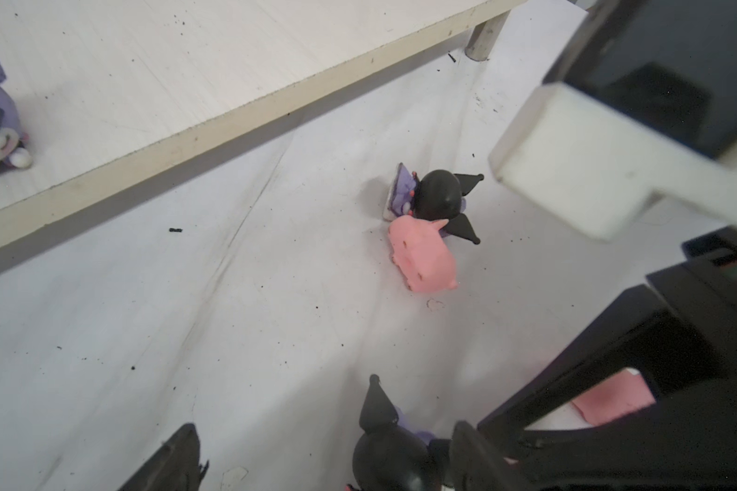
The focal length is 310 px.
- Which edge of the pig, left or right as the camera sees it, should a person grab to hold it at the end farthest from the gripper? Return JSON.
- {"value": "right"}
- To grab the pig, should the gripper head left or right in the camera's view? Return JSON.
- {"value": "right"}
